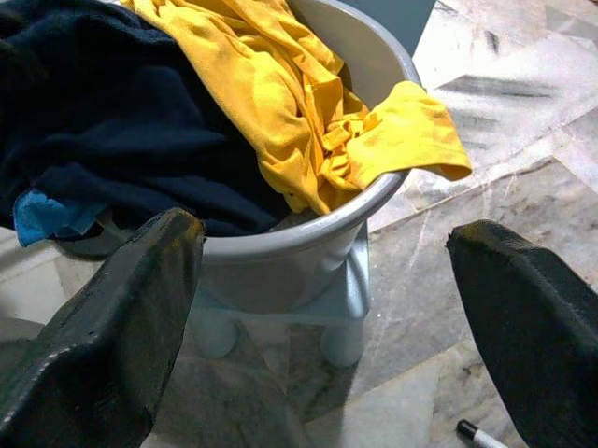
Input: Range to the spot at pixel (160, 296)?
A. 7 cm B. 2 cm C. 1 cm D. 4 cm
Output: A.
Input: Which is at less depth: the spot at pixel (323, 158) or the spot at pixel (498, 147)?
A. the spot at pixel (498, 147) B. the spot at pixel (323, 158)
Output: B.
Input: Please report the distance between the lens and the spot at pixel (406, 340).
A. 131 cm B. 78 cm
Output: B.
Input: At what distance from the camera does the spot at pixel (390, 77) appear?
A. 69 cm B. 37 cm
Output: B.
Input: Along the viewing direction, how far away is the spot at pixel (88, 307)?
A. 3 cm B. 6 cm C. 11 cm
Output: B.
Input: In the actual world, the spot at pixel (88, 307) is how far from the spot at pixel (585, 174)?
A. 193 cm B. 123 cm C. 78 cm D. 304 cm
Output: B.
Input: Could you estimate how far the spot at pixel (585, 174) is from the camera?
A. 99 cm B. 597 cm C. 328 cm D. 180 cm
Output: A.
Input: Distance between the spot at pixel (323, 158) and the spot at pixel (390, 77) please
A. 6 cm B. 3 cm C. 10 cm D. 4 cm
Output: C.
